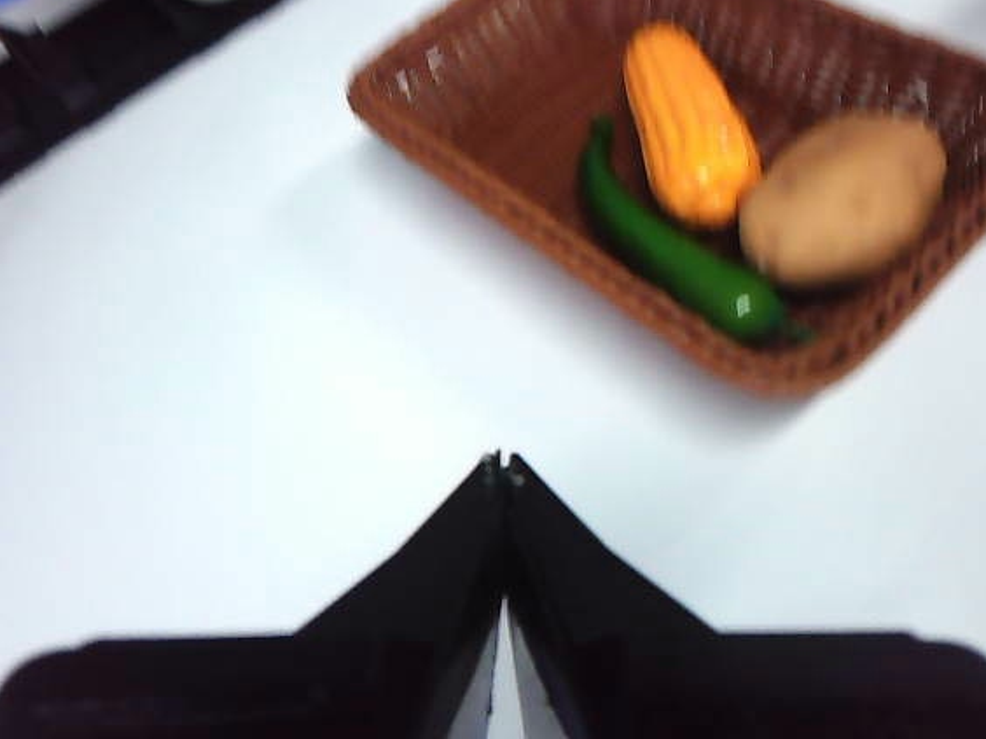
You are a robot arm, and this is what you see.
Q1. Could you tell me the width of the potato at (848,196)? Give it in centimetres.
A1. 8.9 centimetres

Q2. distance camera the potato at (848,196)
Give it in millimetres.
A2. 316 millimetres

